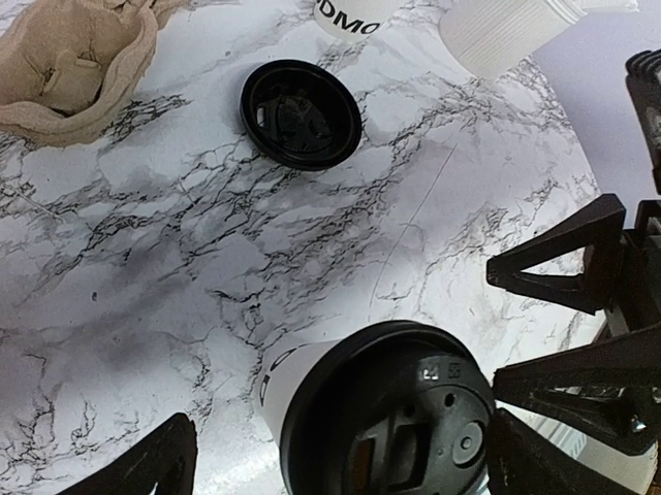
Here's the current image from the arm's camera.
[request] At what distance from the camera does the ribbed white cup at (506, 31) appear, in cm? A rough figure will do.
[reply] 29 cm.
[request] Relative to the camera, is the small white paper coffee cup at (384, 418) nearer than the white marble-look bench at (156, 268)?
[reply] Yes.
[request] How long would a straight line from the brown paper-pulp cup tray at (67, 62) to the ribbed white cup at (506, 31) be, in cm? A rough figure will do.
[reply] 40 cm.
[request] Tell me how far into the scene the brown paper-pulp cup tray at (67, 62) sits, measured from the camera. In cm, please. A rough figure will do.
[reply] 16 cm.
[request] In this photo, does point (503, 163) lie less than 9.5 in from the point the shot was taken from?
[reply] No.
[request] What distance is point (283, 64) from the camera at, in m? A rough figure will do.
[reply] 0.22 m.
